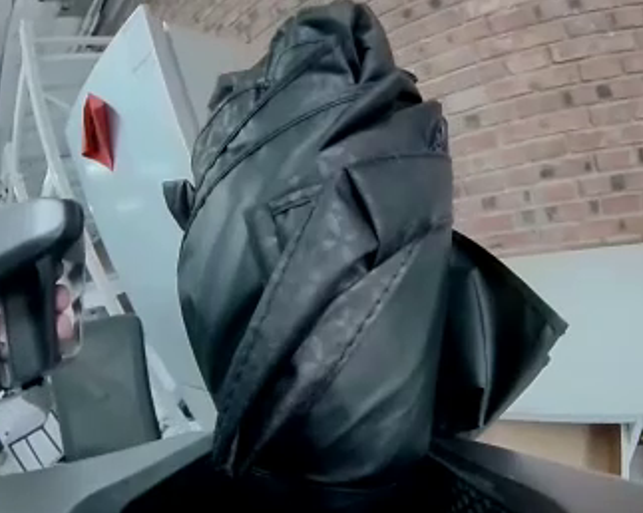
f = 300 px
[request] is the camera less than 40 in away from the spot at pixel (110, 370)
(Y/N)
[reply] Y
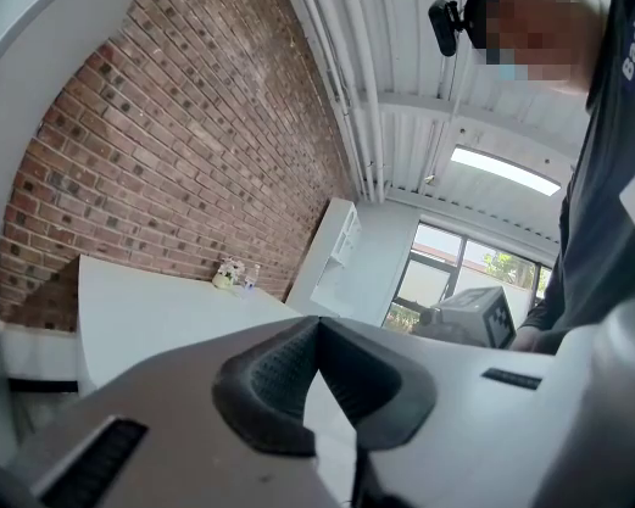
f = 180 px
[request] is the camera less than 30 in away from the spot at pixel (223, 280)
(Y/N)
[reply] N
